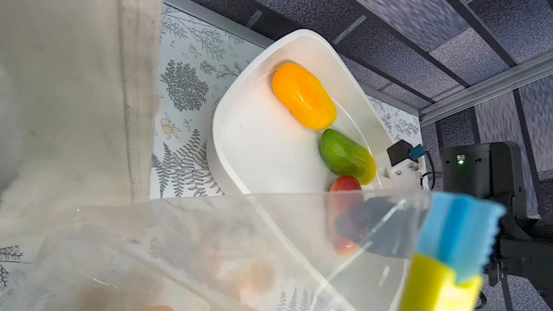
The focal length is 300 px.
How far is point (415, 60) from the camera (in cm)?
61.5
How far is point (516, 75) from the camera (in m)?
0.662
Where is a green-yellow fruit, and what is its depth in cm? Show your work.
Location: (348, 158)
Endpoints: (320, 142), (375, 176)
Span in pixels = √((375 − 320)² + (176 − 142)²) = 65 px
Real span ≈ 11.1 cm
Depth = focal length × real span / span in pixels = 300 × 11.1 / 65 = 51.2 cm
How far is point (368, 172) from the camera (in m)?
0.501
